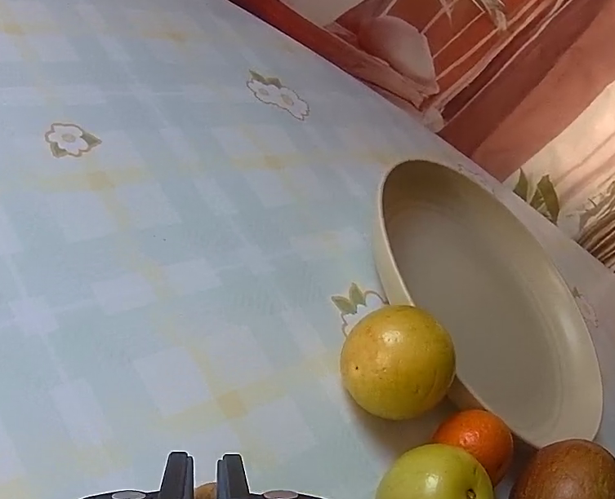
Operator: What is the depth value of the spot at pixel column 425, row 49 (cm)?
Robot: I'd estimate 57.9 centimeters.
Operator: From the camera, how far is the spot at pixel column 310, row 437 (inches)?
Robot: That's 9.1 inches.
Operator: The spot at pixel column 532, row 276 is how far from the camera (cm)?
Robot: Around 41.2 centimeters.
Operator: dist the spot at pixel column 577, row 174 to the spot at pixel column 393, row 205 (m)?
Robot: 0.438 meters
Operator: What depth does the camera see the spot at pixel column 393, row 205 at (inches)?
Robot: It's about 13.6 inches away.
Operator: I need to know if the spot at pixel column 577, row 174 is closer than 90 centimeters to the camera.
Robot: Yes.
